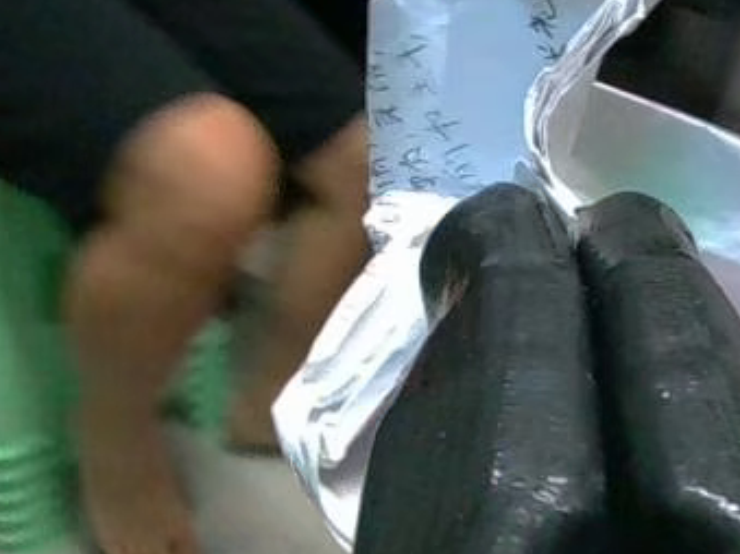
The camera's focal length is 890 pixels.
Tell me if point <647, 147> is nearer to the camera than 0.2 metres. Yes
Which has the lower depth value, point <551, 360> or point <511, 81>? Point <551, 360> is nearer.
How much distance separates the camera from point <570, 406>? Looks like 0.061 metres.
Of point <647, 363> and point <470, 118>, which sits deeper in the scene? Point <470, 118> is more distant.
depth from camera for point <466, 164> Roughly 0.128 metres from the viewpoint.
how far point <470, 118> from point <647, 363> ~0.069 metres
